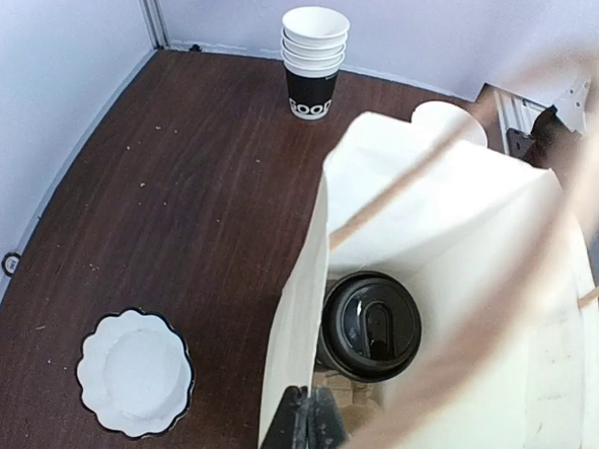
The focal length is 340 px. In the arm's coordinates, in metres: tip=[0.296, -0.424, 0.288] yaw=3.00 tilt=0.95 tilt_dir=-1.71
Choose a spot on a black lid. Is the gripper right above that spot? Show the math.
Black lid: at (370, 331)
Going straight down, the gripper lands at: (306, 403)
Error right in the image ≈ 0.049 m
Error up in the image ≈ 0.054 m
Image right, in the arm's axes = (cos(yaw), sin(yaw)) = (cos(3.00), sin(3.00)) = (-0.990, 0.141)
Image up, in the arm's axes = (-sin(yaw), cos(yaw)) = (-0.141, -0.990)
Move = error right * image right + error up * image up = 0.049 * (-0.990, 0.141) + 0.054 * (-0.141, -0.990) = (-0.056, -0.047) m
New position = tip + move = (0.296, -0.424) + (-0.056, -0.047) = (0.240, -0.471) m
Length of the move = sqrt((-0.056)^2 + (-0.047)^2) = 0.073 m
Lined up (within 0.02 m)? 0.073 >= 0.02, so no
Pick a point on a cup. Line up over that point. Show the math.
Cup: at (313, 26)
Going straight down, the gripper lands at: (306, 403)
Error right in the image ≈ 0.006 m
Error up in the image ≈ 0.427 m
Image right, in the arm's axes = (cos(yaw), sin(yaw)) = (cos(3.00), sin(3.00)) = (-0.990, 0.141)
Image up, in the arm's axes = (-sin(yaw), cos(yaw)) = (-0.141, -0.990)
Move = error right * image right + error up * image up = 0.006 * (-0.990, 0.141) + 0.427 * (-0.141, -0.990) = (-0.066, -0.422) m
New position = tip + move = (0.296, -0.424) + (-0.066, -0.422) = (0.230, -0.846) m
Length of the move = sqrt((-0.066)^2 + (-0.422)^2) = 0.427 m
Lined up before the move (within 0.02 m)? 0.427 >= 0.02, so no
